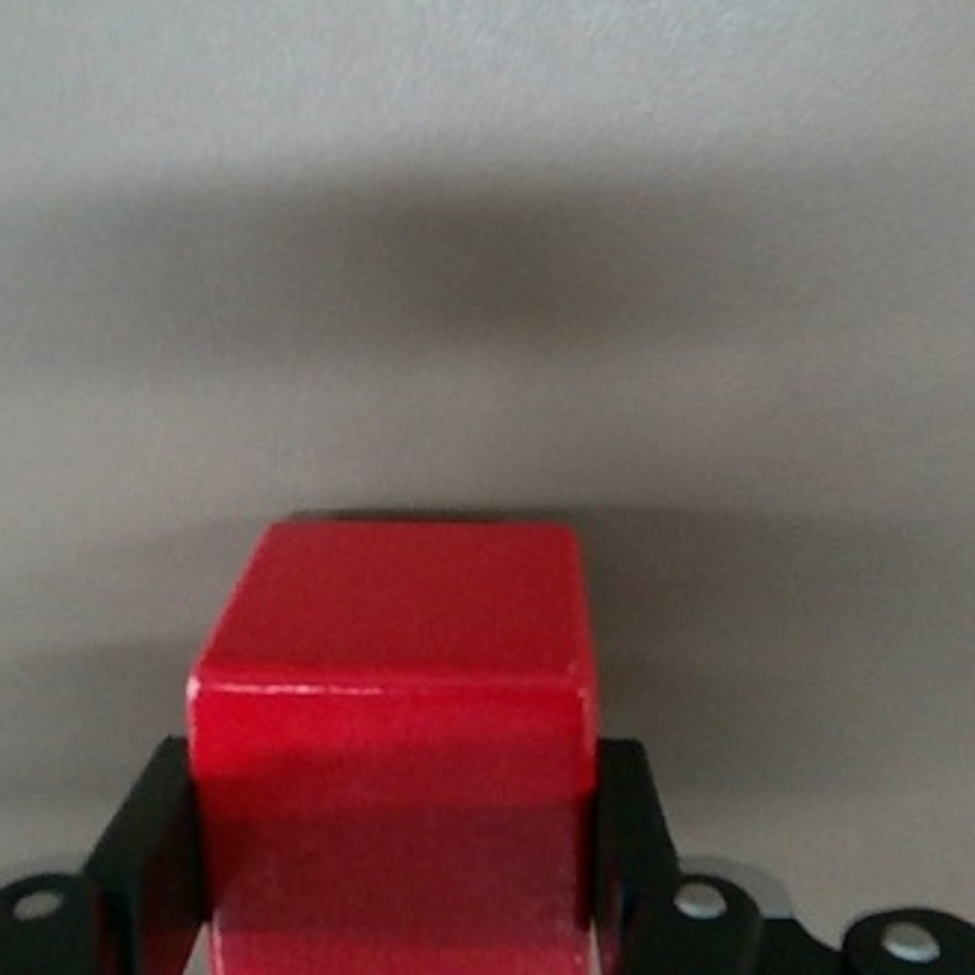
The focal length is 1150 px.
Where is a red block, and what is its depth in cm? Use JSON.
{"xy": [391, 681], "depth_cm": 13.8}
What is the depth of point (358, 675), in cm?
13.9
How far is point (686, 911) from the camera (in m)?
0.11
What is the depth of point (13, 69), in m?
0.17
